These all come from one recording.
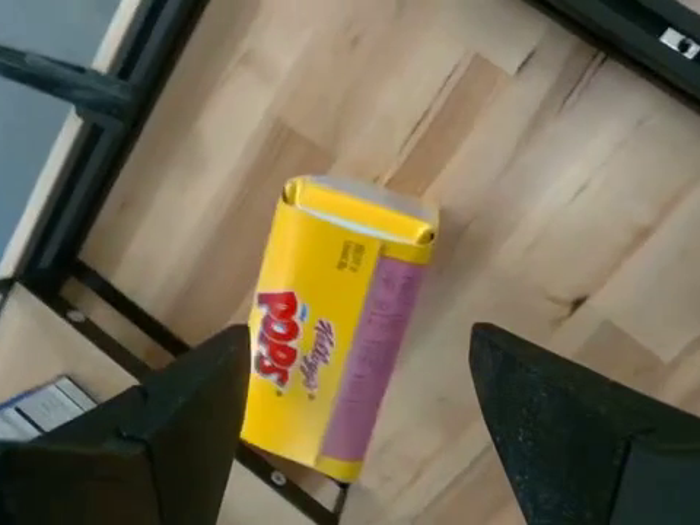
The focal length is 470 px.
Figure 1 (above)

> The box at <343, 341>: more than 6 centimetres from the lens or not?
yes
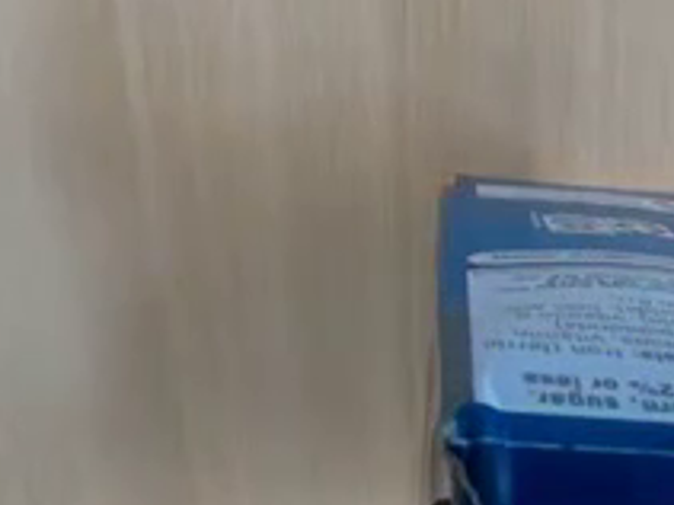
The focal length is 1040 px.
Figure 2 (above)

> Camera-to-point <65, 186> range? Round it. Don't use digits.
eighteen centimetres
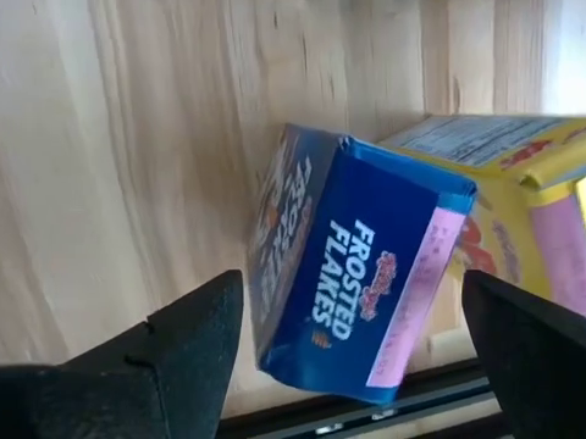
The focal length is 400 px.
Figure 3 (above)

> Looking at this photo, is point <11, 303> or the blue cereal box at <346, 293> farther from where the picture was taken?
point <11, 303>
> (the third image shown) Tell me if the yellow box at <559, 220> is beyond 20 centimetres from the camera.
no
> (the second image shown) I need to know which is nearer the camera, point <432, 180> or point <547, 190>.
point <547, 190>
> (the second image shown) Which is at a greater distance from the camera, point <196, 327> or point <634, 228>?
point <196, 327>
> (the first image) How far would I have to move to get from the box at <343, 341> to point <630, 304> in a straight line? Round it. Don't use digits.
seventeen centimetres
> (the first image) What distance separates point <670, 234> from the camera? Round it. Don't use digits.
twenty-one centimetres
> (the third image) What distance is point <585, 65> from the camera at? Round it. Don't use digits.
twenty-three centimetres
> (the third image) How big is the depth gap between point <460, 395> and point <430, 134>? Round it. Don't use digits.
eight centimetres
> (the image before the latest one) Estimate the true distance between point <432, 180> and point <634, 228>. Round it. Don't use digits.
seven centimetres
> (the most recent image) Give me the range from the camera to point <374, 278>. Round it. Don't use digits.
ten centimetres
